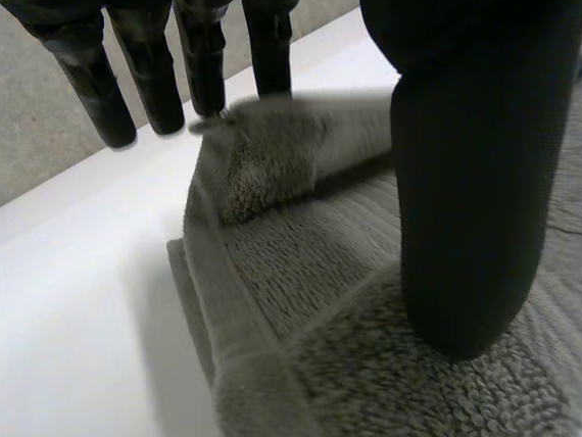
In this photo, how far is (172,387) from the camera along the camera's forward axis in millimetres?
169

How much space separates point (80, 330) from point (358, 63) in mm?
332

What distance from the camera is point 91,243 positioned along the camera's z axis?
0.983ft

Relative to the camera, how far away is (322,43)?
1.691 feet

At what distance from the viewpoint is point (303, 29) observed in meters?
0.582

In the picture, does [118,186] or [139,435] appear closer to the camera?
[139,435]

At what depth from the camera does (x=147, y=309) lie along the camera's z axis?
215 millimetres

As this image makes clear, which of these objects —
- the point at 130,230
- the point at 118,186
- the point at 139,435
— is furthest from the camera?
the point at 118,186

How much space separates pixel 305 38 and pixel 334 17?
66 mm

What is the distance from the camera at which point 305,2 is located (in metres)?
0.571

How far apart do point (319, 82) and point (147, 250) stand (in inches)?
9.45

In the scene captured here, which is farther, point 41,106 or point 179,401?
point 41,106

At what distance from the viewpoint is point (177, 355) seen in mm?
182

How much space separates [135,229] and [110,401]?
0.144 m

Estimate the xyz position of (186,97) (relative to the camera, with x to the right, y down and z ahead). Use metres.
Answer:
(-0.140, -0.162, 0.535)

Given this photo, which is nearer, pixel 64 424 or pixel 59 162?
pixel 64 424

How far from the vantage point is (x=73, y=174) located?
0.470 m

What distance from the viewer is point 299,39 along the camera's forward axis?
58.0cm

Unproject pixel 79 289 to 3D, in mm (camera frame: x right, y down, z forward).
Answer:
(-138, 46, 255)

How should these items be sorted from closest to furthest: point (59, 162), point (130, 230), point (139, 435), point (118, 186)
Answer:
point (139, 435)
point (130, 230)
point (118, 186)
point (59, 162)

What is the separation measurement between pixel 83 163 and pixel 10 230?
0.123 m

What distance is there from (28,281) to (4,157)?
0.256 m

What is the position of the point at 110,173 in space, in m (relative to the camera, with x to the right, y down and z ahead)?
(-0.189, -0.048, 0.415)
